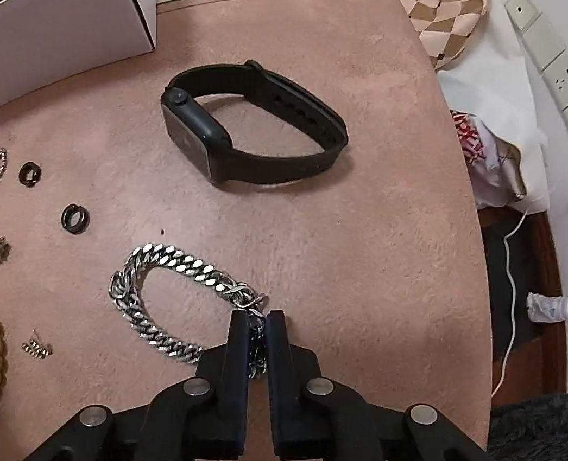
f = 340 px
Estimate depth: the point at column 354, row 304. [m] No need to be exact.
0.13 meters from the camera.
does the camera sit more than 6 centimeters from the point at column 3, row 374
yes
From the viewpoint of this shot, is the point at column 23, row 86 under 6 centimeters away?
no
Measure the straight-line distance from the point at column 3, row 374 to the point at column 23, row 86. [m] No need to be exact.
My estimate is 0.17 meters.
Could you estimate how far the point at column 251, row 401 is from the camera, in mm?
It's roughly 122 millimeters from the lens.
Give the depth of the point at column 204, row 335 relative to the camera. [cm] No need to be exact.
That's 13 centimeters.
